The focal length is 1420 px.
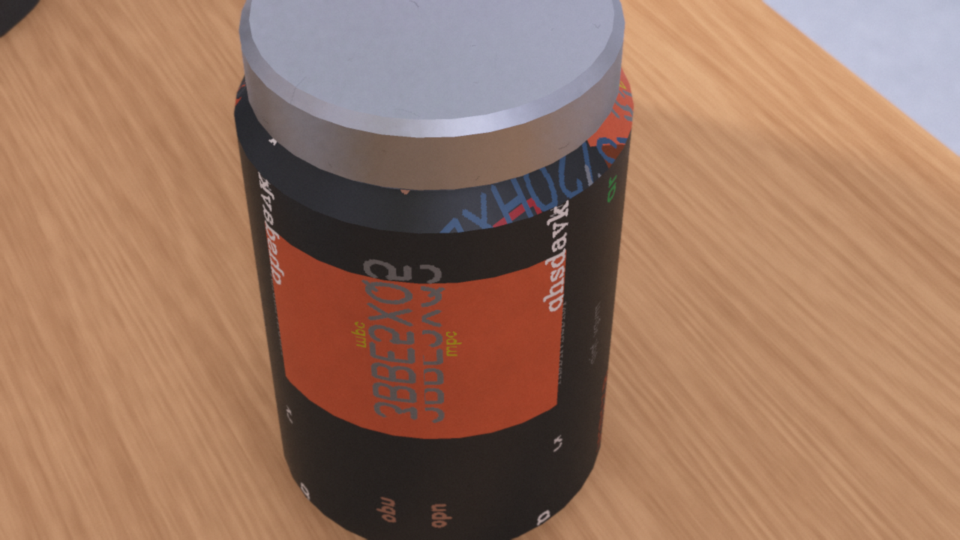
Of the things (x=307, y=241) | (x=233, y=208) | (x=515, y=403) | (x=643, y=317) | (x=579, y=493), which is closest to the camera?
(x=307, y=241)

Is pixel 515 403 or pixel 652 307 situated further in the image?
pixel 652 307

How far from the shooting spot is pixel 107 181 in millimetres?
396

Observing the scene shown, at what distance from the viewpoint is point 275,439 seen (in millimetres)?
330

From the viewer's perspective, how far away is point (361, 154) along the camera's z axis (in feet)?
0.759

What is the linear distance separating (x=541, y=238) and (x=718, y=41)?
8.67 inches

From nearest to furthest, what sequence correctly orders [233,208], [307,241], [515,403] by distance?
[307,241] → [515,403] → [233,208]

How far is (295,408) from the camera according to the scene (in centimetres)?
28.9

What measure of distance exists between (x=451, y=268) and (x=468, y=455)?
51 millimetres

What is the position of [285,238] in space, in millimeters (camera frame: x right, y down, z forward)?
(-35, -6, 253)

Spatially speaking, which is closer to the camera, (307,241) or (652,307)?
(307,241)

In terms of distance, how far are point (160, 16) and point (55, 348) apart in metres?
0.144

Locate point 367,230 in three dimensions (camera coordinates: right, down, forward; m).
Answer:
(-0.019, -0.007, 0.239)

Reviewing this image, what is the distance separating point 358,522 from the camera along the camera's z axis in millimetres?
300

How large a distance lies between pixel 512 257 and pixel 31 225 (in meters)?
0.187

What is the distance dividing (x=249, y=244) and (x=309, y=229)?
0.447 ft

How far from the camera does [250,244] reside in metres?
0.378

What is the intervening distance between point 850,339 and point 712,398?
0.136ft

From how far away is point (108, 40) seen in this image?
44.4 cm

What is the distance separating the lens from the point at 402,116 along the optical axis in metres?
0.227

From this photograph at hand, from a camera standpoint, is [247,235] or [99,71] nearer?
[247,235]

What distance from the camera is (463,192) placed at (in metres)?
0.237

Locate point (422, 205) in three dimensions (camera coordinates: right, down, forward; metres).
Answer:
(-0.010, -0.011, 0.237)
